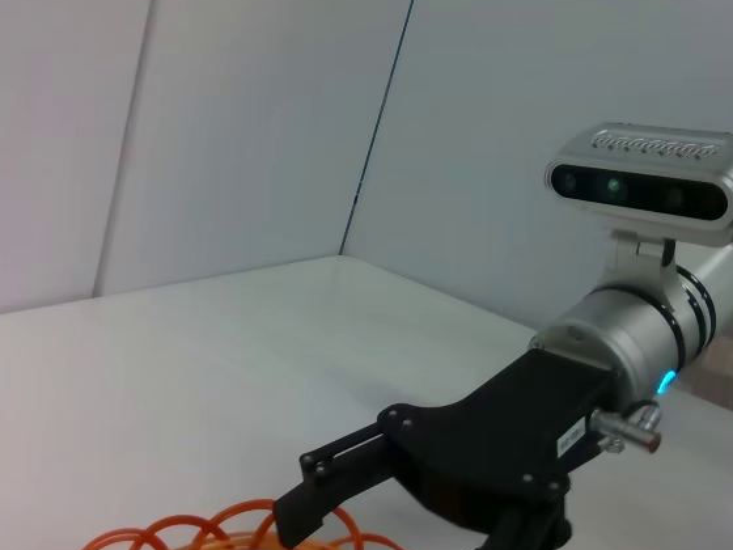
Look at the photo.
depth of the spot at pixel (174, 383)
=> Around 51.1 centimeters.
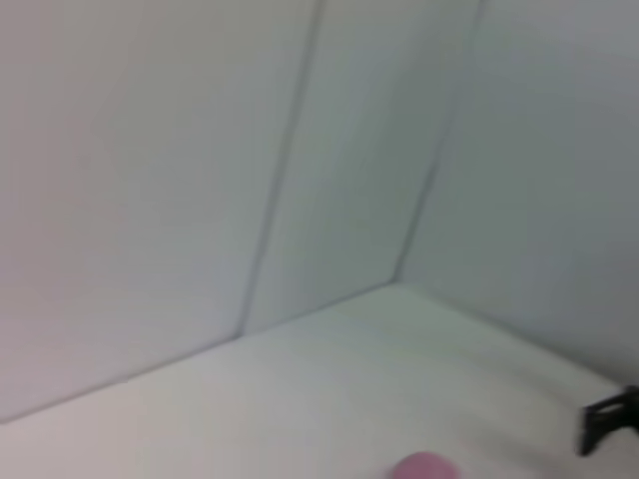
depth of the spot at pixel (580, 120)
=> Around 83.7 centimeters.
